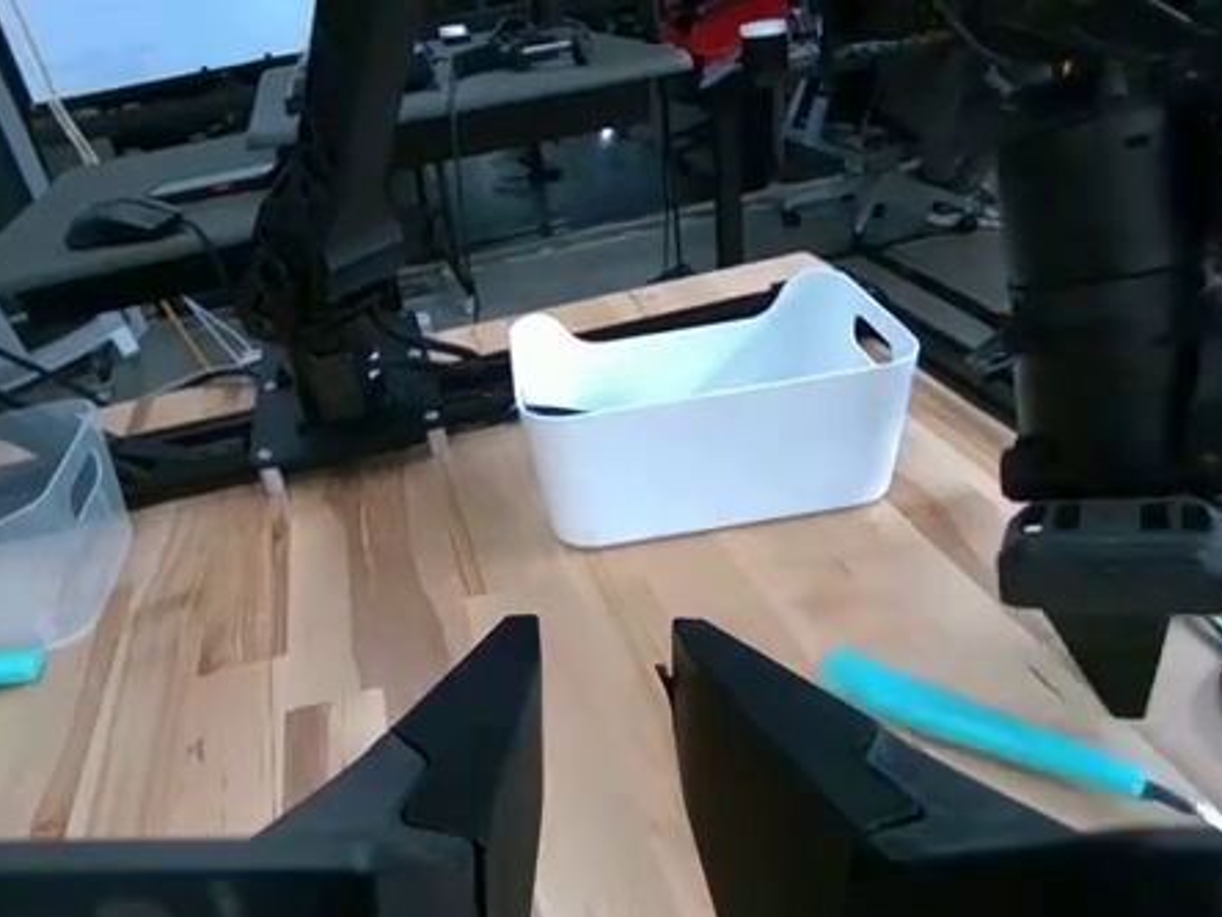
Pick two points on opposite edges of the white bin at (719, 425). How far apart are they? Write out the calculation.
Real size ≈ 18.3 cm
Edges: (528, 438), (911, 374)
Apparent size = √((911 - 528)² + (438 - 374)²) = 388 px
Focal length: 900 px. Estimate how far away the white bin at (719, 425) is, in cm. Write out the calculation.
Depth = focal length · real size / apparent size = 900 · 18.3 / 388 = 42.4 cm
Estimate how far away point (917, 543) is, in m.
0.43
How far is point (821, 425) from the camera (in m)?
0.43
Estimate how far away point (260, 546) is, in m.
0.51
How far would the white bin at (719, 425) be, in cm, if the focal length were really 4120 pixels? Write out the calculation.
Depth = focal length · real size / apparent size = 4120 · 18.3 / 388 = 194.3 cm
